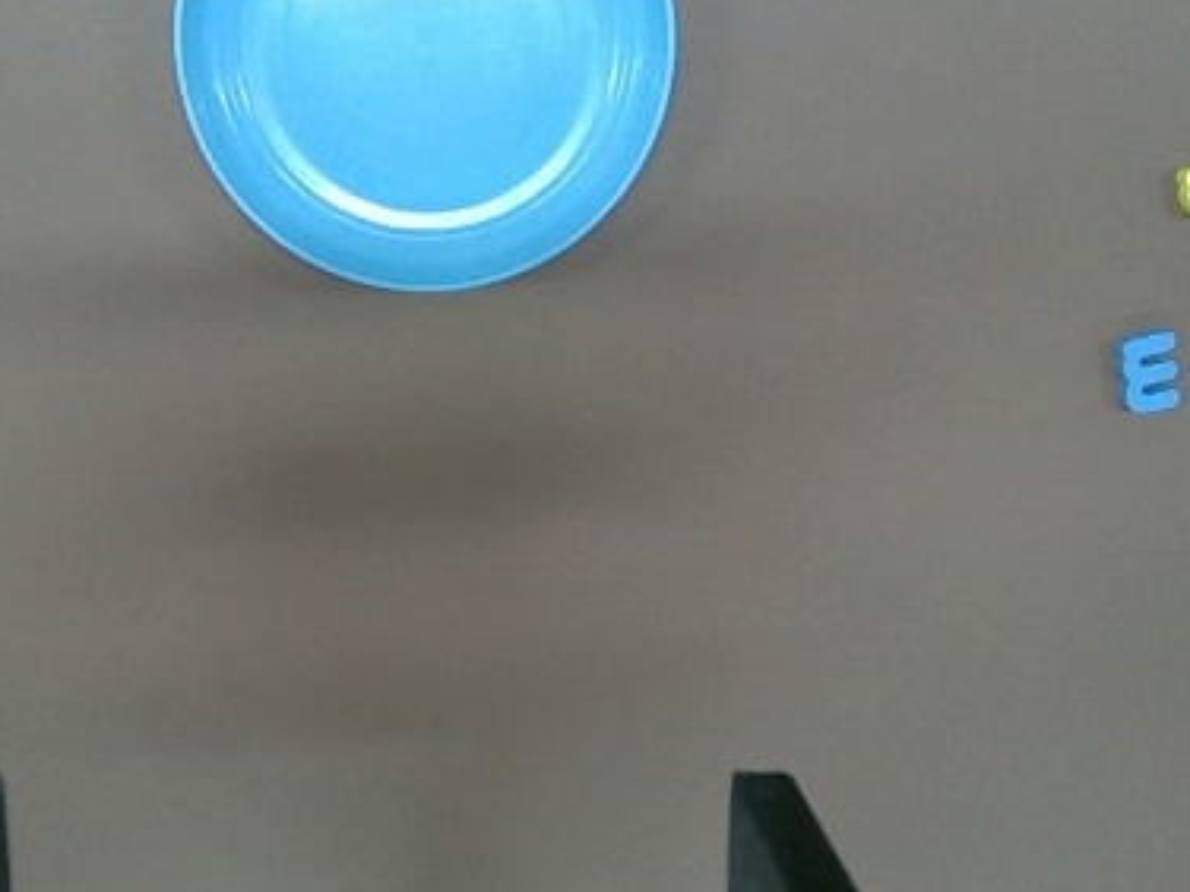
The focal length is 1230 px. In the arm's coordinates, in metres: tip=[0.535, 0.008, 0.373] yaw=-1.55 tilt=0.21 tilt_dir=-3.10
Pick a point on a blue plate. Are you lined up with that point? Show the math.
Blue plate: pixel (422, 23)
Going straight down, the gripper lands at: (420, 228)
Gap right in the image ~ 0.003 m
Gap up in the image ~ 0.083 m
Image right, in the arm's axes = (cos(yaw), sin(yaw)) = (cos(-1.55), sin(-1.55)) = (0.021, -1.000)
Image up, in the arm's axes = (-sin(yaw), cos(yaw)) = (1.000, 0.021)
Move = gap right * image right + gap up * image up = 0.003 * (0.021, -1.000) + 0.083 * (1.000, 0.021) = (0.083, -0.001) m
Target = tip + move = (0.535, 0.008) + (0.083, -0.001) = (0.618, 0.007) m
Distance to move = sqrt(0.083**2 + (-0.001)**2) = 0.083 m
Lined up (within 0.02 m)? 0.083 >= 0.02, so no
